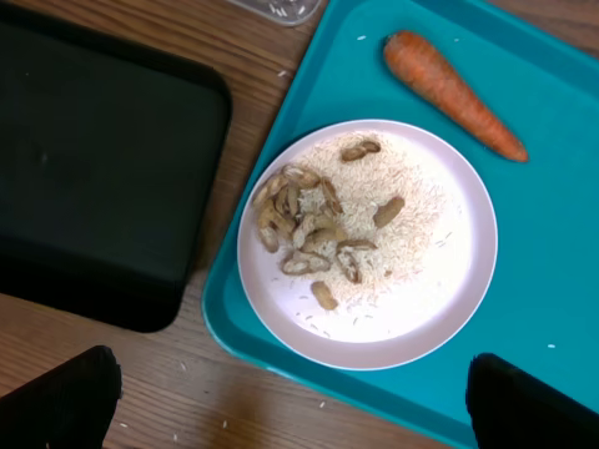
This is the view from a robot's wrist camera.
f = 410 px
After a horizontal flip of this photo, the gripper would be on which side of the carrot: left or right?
Right.
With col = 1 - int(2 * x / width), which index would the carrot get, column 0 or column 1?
Column 0.
